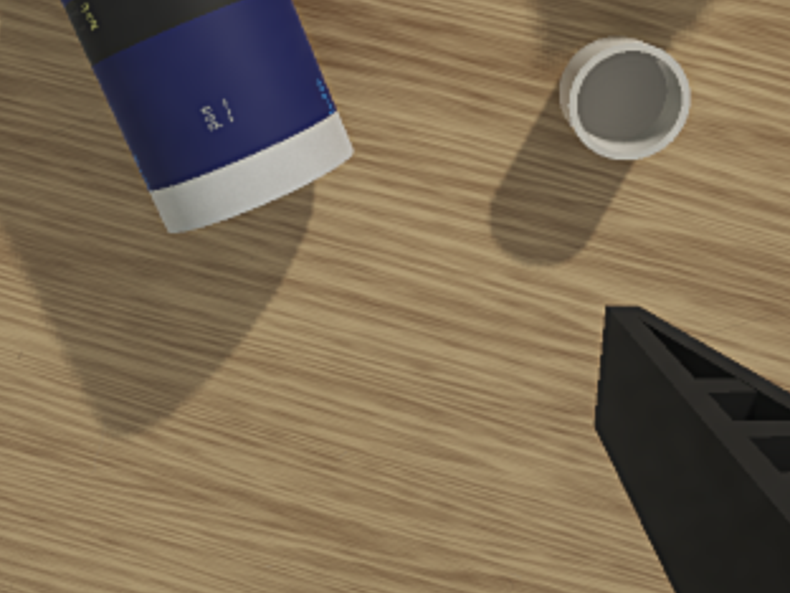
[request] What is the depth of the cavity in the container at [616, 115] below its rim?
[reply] About 2.2 cm
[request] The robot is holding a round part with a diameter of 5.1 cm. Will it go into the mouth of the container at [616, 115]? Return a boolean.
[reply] False
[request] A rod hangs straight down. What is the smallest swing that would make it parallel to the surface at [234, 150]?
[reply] About 78°
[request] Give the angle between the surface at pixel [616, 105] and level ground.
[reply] About 0°
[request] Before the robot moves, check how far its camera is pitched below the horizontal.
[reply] About 70°
